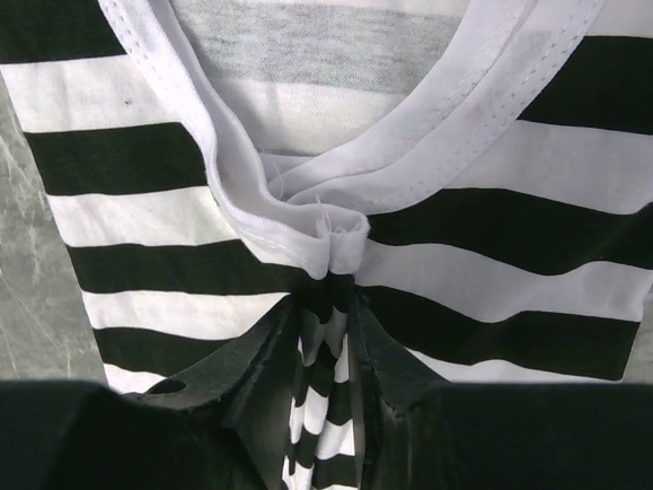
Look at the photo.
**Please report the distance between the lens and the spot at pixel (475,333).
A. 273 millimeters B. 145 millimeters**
B

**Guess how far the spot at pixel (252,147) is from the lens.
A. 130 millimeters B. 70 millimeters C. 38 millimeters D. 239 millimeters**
A

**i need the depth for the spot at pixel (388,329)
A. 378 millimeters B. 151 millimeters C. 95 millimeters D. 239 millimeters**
B

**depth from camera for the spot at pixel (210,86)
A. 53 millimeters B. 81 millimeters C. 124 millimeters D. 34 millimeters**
C

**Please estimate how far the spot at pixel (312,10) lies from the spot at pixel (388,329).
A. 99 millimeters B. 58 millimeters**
A

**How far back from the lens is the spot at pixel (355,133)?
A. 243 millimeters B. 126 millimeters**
B

